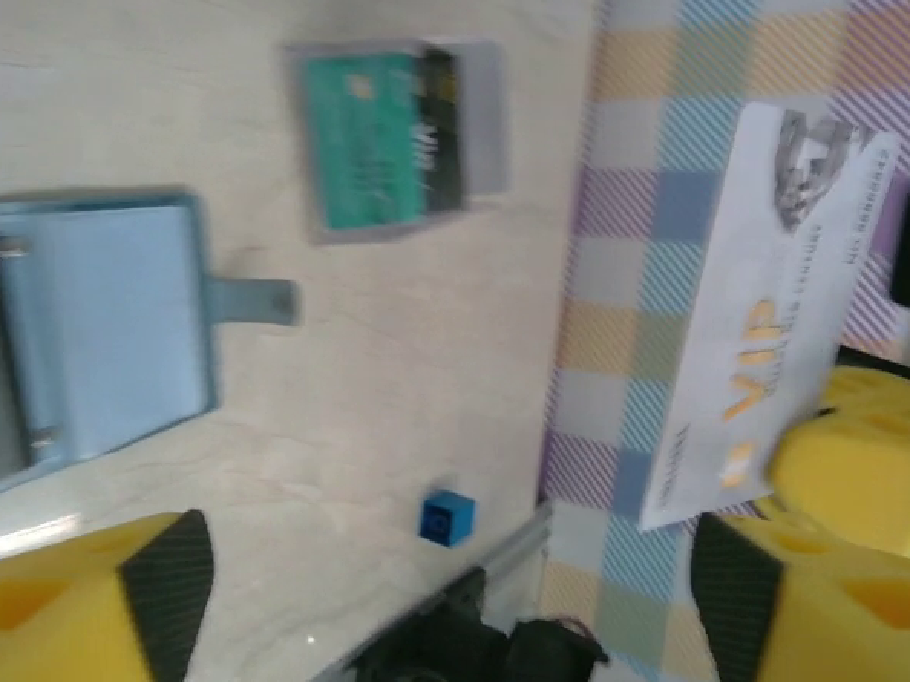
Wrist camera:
[request] Please report the distance between the lens and the white VIP card at pixel [762, 302]. Use centimetres.
[reply] ~12.1 centimetres
[request] how much up/down does the arm need to go, in the gripper frame, to face the white VIP card at pixel [762, 302] straight on
Use centimetres.
[reply] up 2.2 centimetres
[request] Does the white VIP card at pixel [762, 302] appear on the left or right relative to the tool tip?
[reply] right
